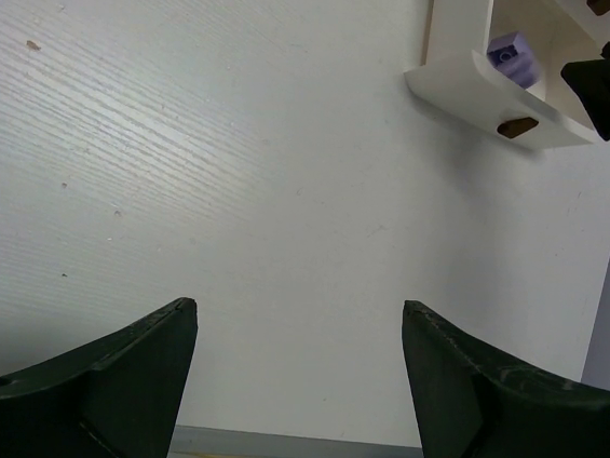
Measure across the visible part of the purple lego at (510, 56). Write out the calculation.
Real size ≈ 6.4 cm
Endpoints: (499, 37), (529, 87)
Size in pixels = √((529 - 499)² + (87 - 37)²) = 58 px
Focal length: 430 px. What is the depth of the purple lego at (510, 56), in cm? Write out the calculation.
Distance = focal length · real size / size in pixels = 430 · 6.4 / 58 = 47.4 cm
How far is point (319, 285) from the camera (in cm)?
37.5
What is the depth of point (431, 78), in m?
0.394
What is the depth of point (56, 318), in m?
0.261
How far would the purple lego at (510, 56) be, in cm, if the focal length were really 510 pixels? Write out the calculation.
Distance = focal length · real size / size in pixels = 510 · 6.4 / 58 = 56.3 cm
